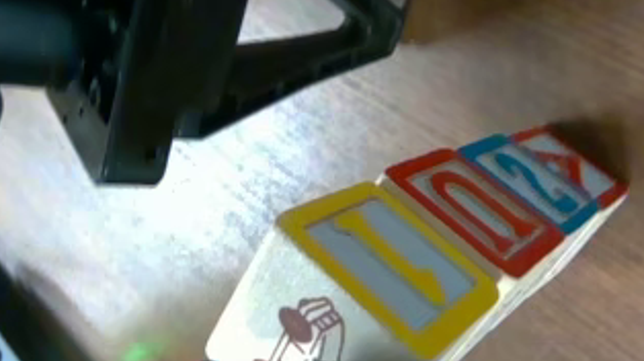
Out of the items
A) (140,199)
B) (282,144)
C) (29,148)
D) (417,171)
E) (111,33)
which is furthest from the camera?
(29,148)

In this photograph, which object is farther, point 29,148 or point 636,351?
point 29,148

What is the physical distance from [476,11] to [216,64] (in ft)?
0.33

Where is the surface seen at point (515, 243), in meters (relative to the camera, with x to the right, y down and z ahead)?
(0.038, 0.012, 0.137)

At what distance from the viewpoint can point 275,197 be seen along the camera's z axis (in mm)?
266

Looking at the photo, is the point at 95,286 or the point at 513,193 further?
the point at 95,286

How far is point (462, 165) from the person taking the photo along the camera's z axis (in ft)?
0.50

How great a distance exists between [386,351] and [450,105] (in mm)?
121

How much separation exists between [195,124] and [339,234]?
0.201 ft

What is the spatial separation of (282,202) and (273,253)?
5.92 inches

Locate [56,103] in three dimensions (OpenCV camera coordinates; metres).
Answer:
(-0.064, -0.018, 0.154)

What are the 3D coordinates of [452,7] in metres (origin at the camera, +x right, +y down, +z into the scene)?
(0.039, -0.052, 0.203)

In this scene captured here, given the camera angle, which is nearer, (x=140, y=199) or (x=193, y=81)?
(x=193, y=81)

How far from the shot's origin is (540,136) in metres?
0.19

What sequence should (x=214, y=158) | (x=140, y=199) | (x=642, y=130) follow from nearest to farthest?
(x=642, y=130) < (x=214, y=158) < (x=140, y=199)

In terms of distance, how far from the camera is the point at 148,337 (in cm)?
34.6

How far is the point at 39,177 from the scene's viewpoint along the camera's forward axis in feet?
1.26

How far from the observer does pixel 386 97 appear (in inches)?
8.83

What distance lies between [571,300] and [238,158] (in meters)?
0.14

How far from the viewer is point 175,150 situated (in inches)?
11.78

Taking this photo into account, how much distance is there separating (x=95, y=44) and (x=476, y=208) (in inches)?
3.35

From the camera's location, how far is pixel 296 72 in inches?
7.21

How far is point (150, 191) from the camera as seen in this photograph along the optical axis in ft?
1.04
